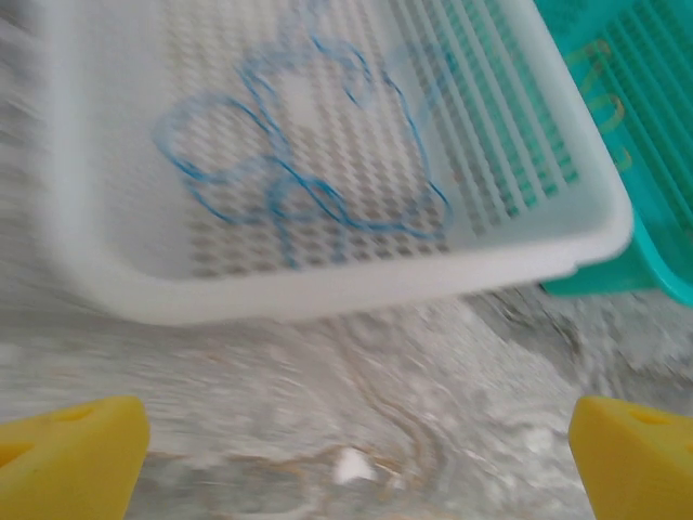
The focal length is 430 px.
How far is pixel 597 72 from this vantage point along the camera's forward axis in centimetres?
46.5

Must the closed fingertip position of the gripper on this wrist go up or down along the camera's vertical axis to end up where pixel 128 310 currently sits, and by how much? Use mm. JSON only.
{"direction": "up", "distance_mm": 21}

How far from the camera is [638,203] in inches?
16.62

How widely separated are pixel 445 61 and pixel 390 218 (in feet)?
0.429

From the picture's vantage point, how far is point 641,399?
1.068 feet

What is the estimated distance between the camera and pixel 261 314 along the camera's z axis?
0.446ft

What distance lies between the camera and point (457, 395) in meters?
0.269

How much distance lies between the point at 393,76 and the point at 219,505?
1.051ft

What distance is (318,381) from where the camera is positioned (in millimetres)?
240

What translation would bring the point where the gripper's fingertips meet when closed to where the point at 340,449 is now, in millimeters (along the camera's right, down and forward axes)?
(-7, 68, 138)

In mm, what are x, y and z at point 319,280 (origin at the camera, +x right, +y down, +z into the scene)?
(-11, 7, 147)

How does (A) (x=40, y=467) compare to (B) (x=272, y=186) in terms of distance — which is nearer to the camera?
(A) (x=40, y=467)

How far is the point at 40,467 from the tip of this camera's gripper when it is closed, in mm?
57

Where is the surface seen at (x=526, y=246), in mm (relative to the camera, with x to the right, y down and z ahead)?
(78, -6, 189)

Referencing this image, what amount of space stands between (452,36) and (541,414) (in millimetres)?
277

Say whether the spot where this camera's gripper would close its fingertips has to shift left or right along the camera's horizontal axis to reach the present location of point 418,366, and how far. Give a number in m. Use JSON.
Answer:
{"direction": "right", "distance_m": 0.041}

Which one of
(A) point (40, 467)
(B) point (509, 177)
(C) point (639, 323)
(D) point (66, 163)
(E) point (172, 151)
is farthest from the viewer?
(C) point (639, 323)

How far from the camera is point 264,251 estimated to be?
25.0cm

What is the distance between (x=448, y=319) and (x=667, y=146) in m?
0.317

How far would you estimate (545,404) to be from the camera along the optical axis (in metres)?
0.291

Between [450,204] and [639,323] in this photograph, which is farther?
[639,323]

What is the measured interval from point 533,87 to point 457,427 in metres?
0.216

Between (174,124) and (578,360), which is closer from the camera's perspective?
(174,124)

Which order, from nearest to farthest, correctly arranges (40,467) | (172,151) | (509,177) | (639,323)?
(40,467)
(172,151)
(509,177)
(639,323)

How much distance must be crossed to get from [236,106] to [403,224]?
137 mm

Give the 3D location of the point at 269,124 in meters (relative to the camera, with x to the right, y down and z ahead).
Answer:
(-0.056, -0.092, 0.286)

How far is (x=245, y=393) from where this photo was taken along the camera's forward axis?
223 mm
